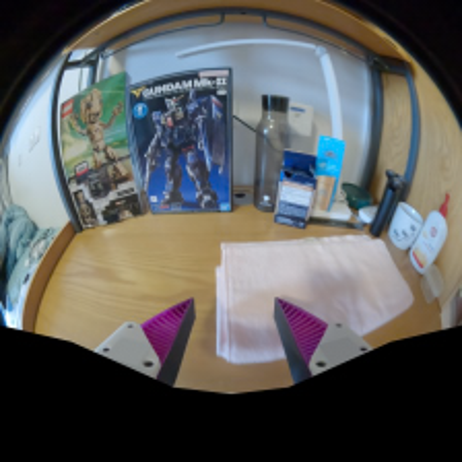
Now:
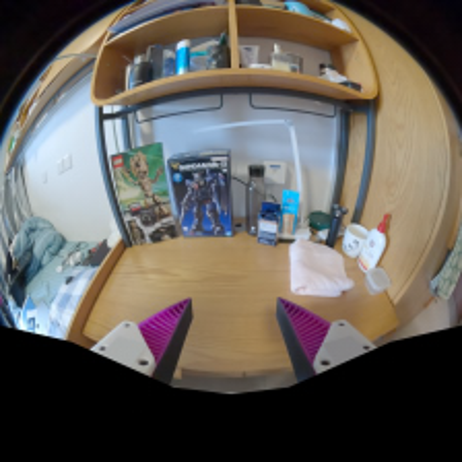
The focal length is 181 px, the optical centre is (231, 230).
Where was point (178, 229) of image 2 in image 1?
[143, 202]
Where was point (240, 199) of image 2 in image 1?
[242, 157]
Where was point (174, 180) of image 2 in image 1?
[134, 116]
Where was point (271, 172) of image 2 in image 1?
[292, 116]
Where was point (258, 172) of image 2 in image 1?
[279, 104]
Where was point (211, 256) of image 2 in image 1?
[194, 247]
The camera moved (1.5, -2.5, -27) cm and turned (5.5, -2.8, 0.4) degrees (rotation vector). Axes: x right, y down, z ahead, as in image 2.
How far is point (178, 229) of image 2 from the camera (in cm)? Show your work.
Match in image 1: (143, 202)
Lens distortion: too large to triangulate
Depth by eye ≈ 67.2 cm
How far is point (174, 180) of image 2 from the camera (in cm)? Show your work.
Match in image 1: (134, 116)
Lens distortion: too large to triangulate
Depth by eye ≈ 54.6 cm
